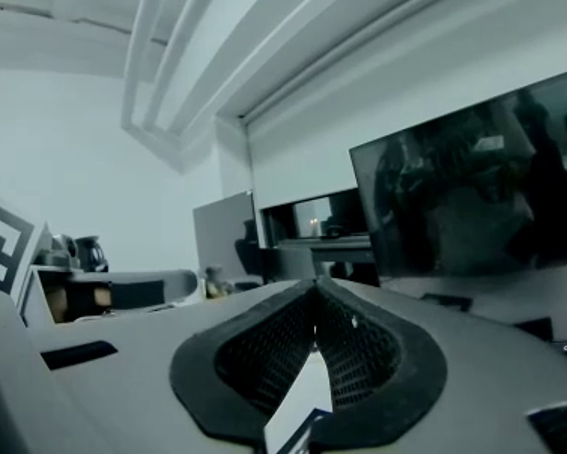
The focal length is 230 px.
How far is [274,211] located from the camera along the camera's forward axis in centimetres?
136.9

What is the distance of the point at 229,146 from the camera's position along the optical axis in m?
1.299

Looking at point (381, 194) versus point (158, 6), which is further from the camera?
point (158, 6)

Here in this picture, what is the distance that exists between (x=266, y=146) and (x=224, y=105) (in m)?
0.342

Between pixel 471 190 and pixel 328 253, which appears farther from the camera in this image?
pixel 328 253

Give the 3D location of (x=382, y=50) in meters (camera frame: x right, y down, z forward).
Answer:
(0.349, -0.621, 0.597)

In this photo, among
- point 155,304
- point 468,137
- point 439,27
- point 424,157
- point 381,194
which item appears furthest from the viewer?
point 439,27

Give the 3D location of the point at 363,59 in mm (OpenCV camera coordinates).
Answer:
(294, -624, 664)

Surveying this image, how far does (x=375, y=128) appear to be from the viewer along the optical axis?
2.319ft

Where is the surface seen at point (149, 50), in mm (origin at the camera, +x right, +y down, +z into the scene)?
(-1379, -1603, 1634)

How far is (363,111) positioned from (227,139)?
861 millimetres

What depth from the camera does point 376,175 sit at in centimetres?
31.9

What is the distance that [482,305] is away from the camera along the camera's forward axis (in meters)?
0.243

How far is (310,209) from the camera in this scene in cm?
114.3

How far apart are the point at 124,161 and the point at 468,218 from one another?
6.760 ft

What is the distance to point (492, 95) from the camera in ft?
1.296

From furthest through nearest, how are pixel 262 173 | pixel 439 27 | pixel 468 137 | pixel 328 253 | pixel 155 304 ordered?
pixel 262 173 > pixel 328 253 > pixel 439 27 > pixel 468 137 > pixel 155 304

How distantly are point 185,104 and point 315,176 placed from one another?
3.695ft

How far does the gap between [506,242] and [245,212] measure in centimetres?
65.5

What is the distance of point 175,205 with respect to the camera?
5.953 feet

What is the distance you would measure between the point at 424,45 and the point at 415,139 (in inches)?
22.60

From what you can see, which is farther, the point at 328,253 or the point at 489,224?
the point at 328,253

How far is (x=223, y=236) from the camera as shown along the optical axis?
34.86 inches
